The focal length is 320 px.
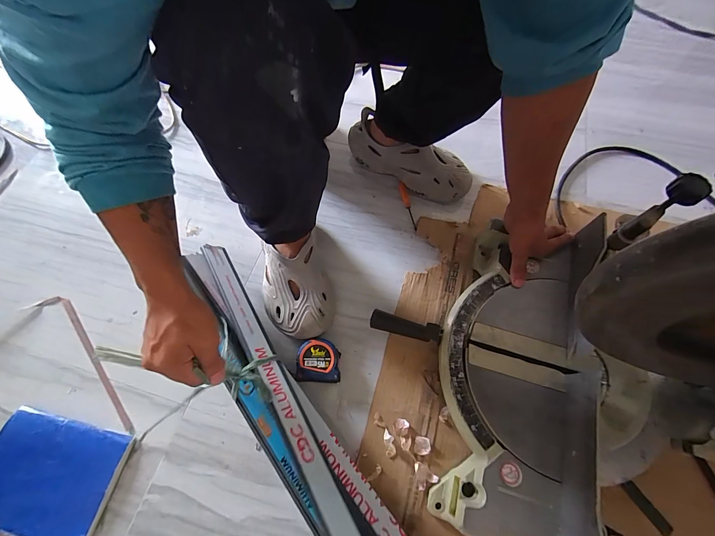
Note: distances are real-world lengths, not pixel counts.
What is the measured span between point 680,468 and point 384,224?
60.5 centimetres

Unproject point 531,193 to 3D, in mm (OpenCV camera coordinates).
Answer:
(232, -99, 425)

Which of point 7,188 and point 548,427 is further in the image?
point 7,188

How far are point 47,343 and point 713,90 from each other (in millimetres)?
1727

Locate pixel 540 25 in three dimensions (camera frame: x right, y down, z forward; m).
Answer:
(0.156, -0.206, 0.272)

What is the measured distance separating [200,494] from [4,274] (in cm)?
56.7

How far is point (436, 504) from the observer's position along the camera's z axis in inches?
17.49

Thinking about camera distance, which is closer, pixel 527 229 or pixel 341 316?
pixel 527 229

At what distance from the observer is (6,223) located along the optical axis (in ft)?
2.198

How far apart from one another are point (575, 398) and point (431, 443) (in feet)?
0.677

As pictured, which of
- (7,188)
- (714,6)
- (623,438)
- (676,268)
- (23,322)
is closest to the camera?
(676,268)

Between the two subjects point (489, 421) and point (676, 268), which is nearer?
point (676, 268)

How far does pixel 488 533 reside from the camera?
37.8 cm

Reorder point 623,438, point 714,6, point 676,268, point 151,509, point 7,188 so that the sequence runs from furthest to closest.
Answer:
point 714,6 > point 7,188 > point 151,509 > point 623,438 > point 676,268

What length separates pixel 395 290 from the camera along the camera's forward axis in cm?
59.0

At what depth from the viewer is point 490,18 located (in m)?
0.292

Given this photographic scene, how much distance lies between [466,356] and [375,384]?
0.153 meters

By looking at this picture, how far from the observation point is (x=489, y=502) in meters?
0.393

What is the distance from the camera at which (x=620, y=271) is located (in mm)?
213

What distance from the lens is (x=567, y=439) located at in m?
0.415

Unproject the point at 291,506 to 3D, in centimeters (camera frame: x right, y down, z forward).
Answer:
(-9.1, 33.2, 44.5)

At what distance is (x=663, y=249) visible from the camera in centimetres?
19.0
